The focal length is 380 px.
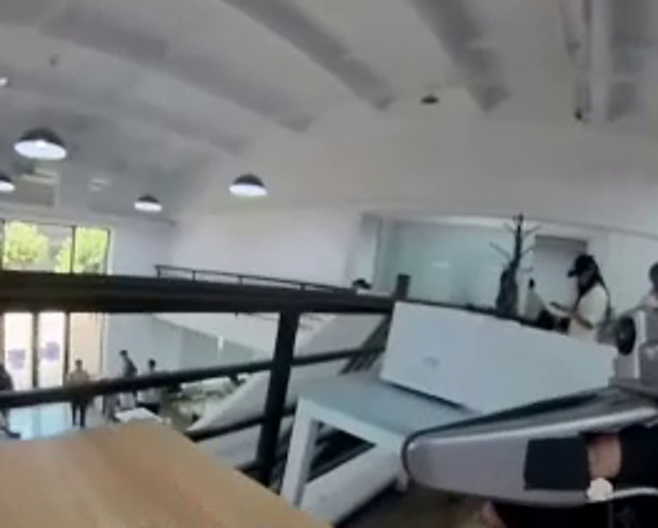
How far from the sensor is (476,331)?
1091 mm

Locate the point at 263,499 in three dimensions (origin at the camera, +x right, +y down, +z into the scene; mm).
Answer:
(-68, 308, 439)

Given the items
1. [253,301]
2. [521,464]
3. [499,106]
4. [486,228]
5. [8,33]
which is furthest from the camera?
[486,228]

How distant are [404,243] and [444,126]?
1925 millimetres

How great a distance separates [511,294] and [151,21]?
411.1 centimetres

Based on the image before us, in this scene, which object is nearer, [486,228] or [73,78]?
[73,78]

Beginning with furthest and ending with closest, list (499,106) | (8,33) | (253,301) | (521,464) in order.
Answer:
1. (499,106)
2. (8,33)
3. (253,301)
4. (521,464)

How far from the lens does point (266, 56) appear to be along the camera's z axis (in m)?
4.405

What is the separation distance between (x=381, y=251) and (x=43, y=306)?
6169 mm

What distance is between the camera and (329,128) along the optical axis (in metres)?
5.952

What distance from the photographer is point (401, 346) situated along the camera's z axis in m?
1.186

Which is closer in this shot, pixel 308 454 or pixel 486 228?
pixel 308 454

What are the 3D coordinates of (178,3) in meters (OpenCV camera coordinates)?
(-1.244, -2.648, 3.333)

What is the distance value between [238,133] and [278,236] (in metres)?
1.798

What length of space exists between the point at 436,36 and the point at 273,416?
3864 millimetres

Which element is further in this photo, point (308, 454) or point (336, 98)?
point (336, 98)

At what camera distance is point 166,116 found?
524.1cm

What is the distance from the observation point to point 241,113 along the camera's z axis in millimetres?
5513

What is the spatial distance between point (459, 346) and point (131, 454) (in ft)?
3.006

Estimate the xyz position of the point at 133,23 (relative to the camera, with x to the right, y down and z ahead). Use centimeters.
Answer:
(-179.3, -264.3, 343.7)

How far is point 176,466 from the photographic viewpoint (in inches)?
18.11

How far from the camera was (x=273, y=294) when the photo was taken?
103.3cm

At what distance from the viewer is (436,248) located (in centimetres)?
621.5
